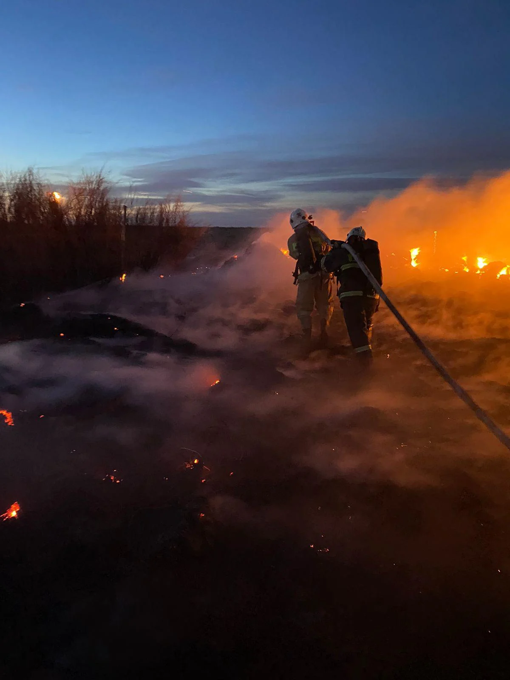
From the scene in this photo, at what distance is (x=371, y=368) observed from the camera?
6406mm

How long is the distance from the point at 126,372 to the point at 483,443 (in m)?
4.43

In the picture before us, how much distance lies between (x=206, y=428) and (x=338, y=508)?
1776 mm

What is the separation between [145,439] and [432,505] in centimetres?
252

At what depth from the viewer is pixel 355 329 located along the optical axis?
6281 mm

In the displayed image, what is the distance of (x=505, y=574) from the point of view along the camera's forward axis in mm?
2764

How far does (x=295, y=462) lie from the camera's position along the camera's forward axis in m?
4.11

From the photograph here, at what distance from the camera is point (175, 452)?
4.27 metres

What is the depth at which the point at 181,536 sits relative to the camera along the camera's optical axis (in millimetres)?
3115

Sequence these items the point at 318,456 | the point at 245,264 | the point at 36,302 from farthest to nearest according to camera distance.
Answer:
the point at 245,264 > the point at 36,302 > the point at 318,456

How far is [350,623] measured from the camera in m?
2.46

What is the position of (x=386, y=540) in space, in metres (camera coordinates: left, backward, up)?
(-0.82, -3.07, -1.25)

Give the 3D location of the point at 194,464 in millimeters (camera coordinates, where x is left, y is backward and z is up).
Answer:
(501, -4066, -1032)

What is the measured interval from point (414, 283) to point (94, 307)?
7961mm

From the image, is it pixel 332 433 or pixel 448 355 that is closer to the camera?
pixel 332 433

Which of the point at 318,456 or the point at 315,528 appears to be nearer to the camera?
the point at 315,528

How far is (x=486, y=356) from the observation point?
7.13 m

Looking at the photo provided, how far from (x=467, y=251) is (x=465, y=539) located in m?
18.4

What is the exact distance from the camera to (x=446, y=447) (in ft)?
14.3

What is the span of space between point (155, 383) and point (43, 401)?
1.31 m

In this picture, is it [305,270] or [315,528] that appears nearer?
[315,528]

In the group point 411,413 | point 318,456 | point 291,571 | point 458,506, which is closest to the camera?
point 291,571

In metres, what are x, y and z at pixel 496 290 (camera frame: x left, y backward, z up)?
(-5.41, -11.02, 1.10)
